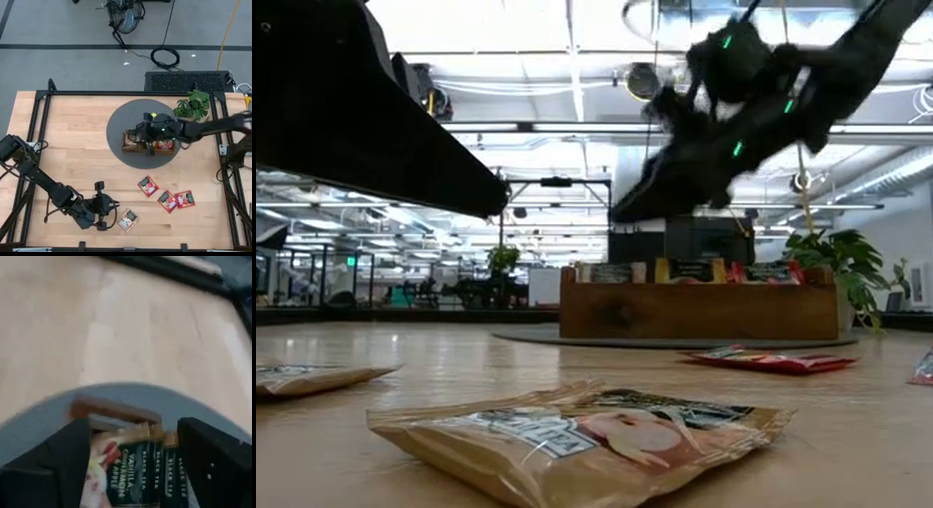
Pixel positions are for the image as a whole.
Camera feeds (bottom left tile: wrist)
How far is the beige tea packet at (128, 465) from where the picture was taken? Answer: about 5.9 inches
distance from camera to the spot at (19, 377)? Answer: about 9.0 inches
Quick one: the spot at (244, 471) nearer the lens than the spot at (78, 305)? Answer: yes
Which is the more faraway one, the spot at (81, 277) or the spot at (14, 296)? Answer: the spot at (81, 277)
